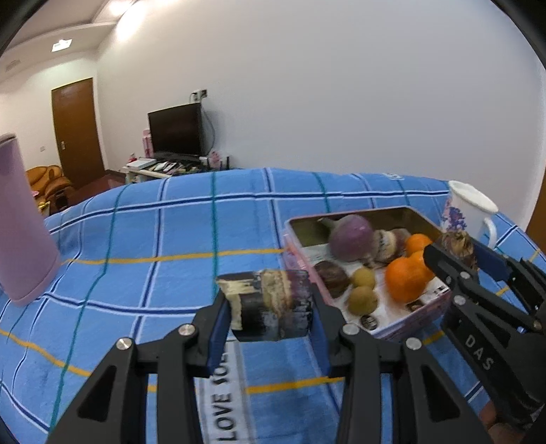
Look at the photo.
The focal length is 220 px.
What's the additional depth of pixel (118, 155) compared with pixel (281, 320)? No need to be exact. Depth difference is 2.6 m.
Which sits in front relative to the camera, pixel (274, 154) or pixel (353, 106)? It looks like pixel (353, 106) is nearer.
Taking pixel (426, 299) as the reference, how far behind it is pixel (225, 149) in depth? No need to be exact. 1.4 m more distance.
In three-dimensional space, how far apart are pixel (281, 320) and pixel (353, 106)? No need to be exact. It's about 1.2 m.
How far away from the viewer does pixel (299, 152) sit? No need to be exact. Close to 1.3 m.
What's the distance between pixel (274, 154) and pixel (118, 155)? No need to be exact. Approximately 2.9 m.
